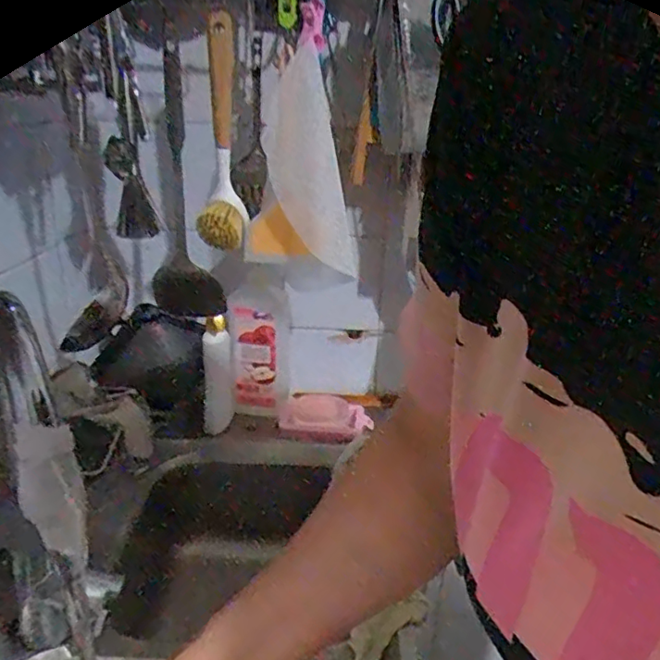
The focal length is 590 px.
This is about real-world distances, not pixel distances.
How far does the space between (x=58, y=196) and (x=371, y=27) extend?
1.537 feet

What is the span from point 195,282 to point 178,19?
0.336 m

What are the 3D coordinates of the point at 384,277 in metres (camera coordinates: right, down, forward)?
(0.082, -0.080, 0.888)

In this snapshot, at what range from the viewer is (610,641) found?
199mm

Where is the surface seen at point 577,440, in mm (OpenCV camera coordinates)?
(91, 40, 216)

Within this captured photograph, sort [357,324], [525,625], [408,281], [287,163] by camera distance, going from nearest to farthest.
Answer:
1. [525,625]
2. [287,163]
3. [408,281]
4. [357,324]

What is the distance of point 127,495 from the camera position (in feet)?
2.562

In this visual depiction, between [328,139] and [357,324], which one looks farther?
[357,324]

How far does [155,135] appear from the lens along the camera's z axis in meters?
0.752

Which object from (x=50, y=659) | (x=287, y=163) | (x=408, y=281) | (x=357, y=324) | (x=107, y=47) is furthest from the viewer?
(x=357, y=324)

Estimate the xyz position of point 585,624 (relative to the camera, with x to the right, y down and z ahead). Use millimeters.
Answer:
(90, 104, 208)

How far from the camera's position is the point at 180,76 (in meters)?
0.726

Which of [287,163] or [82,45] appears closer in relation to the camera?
[82,45]

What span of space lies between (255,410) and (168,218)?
313 millimetres

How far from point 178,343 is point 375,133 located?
40.1cm

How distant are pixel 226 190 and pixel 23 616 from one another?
1.623ft

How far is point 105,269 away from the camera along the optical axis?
975 mm

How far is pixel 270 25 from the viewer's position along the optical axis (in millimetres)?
784

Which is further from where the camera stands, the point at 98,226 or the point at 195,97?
the point at 98,226

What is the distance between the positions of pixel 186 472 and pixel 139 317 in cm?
22.9

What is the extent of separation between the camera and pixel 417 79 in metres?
0.721

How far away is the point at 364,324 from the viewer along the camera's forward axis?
94.5 centimetres

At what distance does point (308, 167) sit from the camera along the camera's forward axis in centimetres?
71.1
